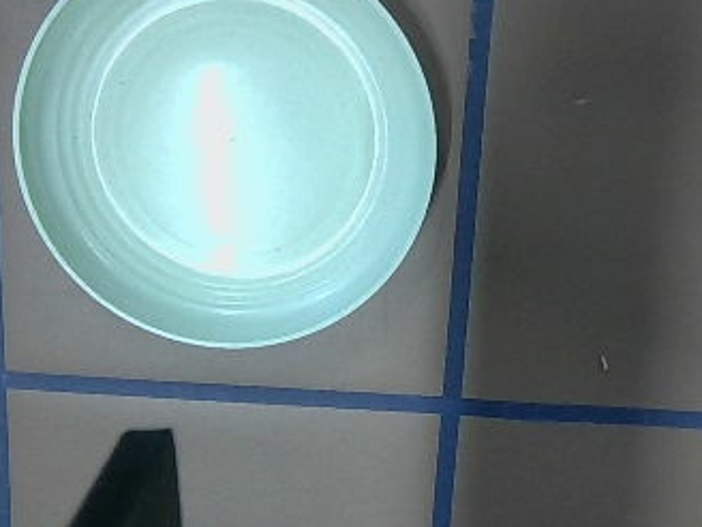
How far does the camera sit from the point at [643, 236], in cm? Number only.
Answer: 48.5
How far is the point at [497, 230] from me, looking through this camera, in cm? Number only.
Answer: 48.9
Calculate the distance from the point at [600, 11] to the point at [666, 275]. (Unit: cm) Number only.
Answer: 13.4
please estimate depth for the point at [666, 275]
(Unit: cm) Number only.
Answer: 48.8
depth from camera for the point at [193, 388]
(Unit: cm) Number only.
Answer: 51.9
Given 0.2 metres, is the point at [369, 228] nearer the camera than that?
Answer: No
